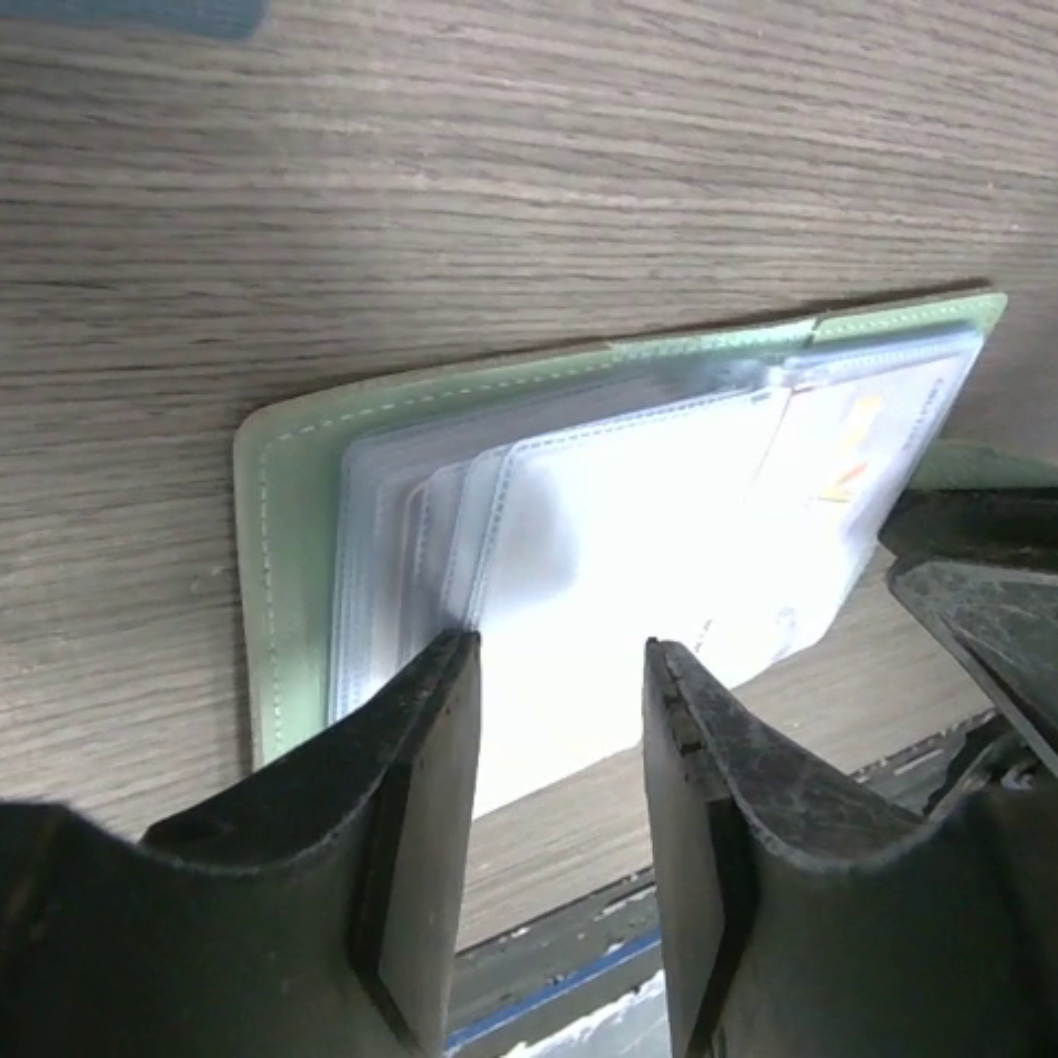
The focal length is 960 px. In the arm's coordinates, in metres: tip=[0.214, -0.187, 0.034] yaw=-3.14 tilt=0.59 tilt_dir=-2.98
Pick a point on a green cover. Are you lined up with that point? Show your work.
Green cover: pixel (294, 435)
Spot straight below the gripper: (502, 584)
Error right in the image ≈ -0.027 m
Error up in the image ≈ 0.040 m
Image right, in the arm's axes = (cos(yaw), sin(yaw)) = (cos(-3.14), sin(-3.14)) = (-1.000, -0.002)
Image up, in the arm's axes = (-sin(yaw), cos(yaw)) = (0.002, -1.000)
Move = error right * image right + error up * image up = -0.027 * (-1.000, -0.002) + 0.040 * (0.002, -1.000) = (0.027, -0.040) m
New position = tip + move = (0.214, -0.187) + (0.027, -0.040) = (0.241, -0.227) m
Distance to move = sqrt(0.027^2 + (-0.040)^2) = 0.048 m
Lined up (within 0.02 m)? 0.048 >= 0.02, so no
